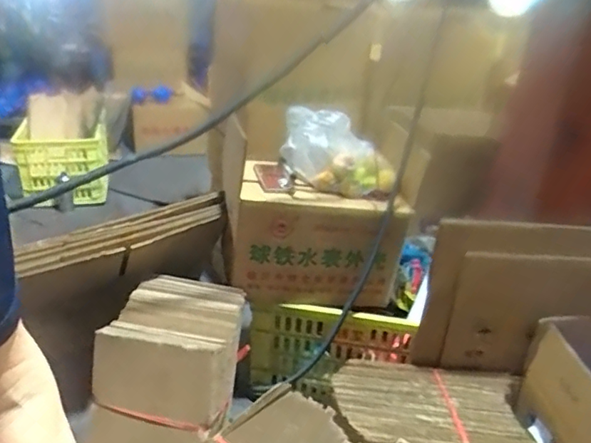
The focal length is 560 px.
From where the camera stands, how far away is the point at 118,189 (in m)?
2.545

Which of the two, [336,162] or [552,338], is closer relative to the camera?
[552,338]

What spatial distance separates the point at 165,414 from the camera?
1091mm

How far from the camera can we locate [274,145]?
137.4cm

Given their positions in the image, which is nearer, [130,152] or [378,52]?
[378,52]

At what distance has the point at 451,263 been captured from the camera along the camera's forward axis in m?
1.219

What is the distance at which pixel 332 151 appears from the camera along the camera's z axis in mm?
1345

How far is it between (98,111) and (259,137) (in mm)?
1474

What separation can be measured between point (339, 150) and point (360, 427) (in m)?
0.629

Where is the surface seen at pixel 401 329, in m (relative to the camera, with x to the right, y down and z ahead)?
(0.249, 0.253, 1.306)

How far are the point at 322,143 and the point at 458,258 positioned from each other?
16.23 inches

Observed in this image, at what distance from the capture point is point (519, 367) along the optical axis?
123.7cm

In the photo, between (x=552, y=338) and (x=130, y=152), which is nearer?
(x=552, y=338)

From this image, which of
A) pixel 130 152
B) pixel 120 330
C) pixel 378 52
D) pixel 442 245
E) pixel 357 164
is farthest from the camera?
pixel 130 152

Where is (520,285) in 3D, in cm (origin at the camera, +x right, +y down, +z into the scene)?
(46.6, 13.3, 115.2)

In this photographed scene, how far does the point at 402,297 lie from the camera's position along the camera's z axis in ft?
4.692

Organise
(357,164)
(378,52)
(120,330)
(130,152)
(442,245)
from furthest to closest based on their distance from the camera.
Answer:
(130,152)
(378,52)
(357,164)
(442,245)
(120,330)

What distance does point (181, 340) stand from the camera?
1.081m

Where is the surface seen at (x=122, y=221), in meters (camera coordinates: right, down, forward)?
(-0.397, 0.001, 1.281)

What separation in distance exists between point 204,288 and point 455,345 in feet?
1.948

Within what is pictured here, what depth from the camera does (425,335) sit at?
4.390 feet

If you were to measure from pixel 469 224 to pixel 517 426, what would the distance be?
0.409m

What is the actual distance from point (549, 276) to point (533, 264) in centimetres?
4.2
